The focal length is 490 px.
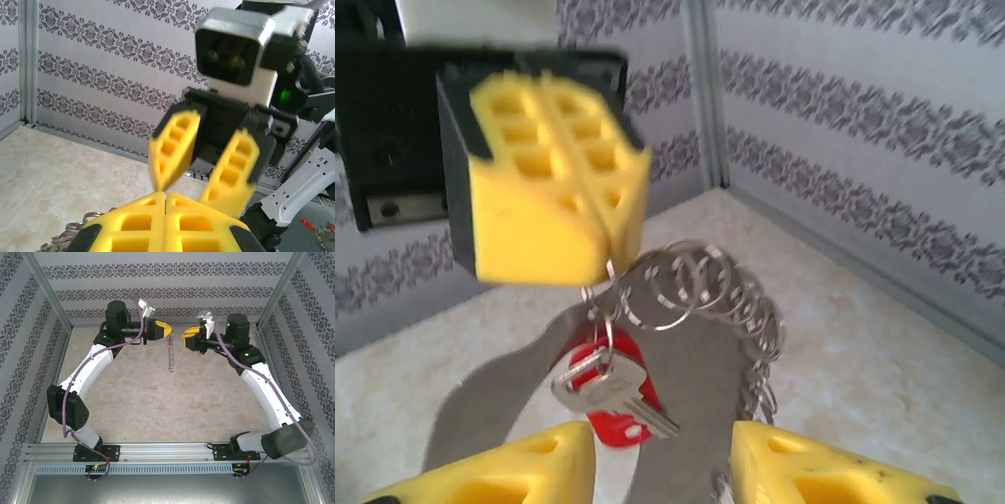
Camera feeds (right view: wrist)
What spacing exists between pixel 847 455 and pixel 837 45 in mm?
625

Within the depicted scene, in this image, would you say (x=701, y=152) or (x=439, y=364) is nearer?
(x=439, y=364)

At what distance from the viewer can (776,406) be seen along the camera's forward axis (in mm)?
531

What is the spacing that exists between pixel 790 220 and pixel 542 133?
0.727 metres

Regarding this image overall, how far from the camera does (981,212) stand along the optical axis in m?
0.528

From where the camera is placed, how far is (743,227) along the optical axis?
81.1 centimetres

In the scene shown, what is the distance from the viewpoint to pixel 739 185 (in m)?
0.933

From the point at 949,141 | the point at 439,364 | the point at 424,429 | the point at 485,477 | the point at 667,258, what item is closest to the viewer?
the point at 485,477

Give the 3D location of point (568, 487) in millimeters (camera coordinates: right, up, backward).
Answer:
(-15, -34, -70)

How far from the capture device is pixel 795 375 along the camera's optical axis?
560 mm

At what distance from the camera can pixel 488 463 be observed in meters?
0.072

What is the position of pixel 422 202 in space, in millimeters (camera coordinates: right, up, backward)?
(-88, 17, -172)

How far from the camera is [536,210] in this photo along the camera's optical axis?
0.115m

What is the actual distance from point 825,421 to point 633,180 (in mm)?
459

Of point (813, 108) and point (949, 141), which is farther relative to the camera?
point (813, 108)

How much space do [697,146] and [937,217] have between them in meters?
0.463

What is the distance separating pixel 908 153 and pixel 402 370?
71.6 centimetres

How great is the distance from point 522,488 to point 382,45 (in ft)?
0.430

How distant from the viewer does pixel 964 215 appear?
54.5 centimetres

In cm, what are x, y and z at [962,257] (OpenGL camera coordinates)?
(34.1, -0.7, -56.9)

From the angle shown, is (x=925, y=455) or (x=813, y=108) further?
(x=813, y=108)

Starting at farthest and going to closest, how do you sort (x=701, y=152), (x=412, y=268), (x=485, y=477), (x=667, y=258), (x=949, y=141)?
(x=701, y=152) → (x=412, y=268) → (x=949, y=141) → (x=667, y=258) → (x=485, y=477)

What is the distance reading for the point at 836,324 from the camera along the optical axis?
0.612m
